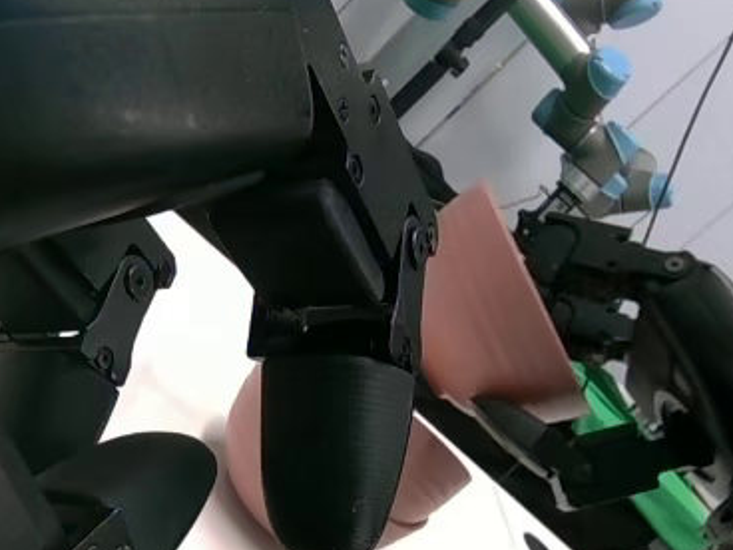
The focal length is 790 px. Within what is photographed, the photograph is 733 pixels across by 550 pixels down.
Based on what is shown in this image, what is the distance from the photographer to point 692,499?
1177mm

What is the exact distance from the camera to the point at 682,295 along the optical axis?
30.5 cm

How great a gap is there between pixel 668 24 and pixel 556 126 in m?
1.02

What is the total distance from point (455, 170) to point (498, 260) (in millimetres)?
1956

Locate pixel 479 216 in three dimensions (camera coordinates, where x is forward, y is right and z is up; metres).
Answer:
(0.313, 0.043, 0.022)

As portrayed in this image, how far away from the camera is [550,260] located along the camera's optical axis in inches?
13.24

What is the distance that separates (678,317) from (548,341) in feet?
0.16

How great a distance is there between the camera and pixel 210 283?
58.3 cm

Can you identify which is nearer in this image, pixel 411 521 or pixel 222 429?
pixel 411 521

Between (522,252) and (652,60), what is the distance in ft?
6.99

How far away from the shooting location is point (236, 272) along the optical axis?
65.2cm

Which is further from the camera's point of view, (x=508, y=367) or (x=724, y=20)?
(x=724, y=20)

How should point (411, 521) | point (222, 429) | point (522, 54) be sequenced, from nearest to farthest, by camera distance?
point (411, 521), point (222, 429), point (522, 54)

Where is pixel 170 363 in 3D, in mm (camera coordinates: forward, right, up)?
(435, -110, -50)

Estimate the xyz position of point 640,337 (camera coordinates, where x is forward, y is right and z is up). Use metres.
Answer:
(0.329, 0.112, -0.026)

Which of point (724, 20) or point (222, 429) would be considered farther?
point (724, 20)

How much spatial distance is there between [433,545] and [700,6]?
82.54 inches

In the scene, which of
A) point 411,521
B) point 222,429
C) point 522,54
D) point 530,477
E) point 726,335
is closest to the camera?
point 726,335

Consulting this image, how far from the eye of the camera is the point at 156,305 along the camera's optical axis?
479mm

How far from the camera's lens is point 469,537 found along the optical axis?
1.987 ft

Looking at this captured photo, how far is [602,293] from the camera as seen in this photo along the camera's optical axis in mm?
330

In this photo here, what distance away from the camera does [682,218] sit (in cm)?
237.8

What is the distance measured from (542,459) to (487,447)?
81.1 cm
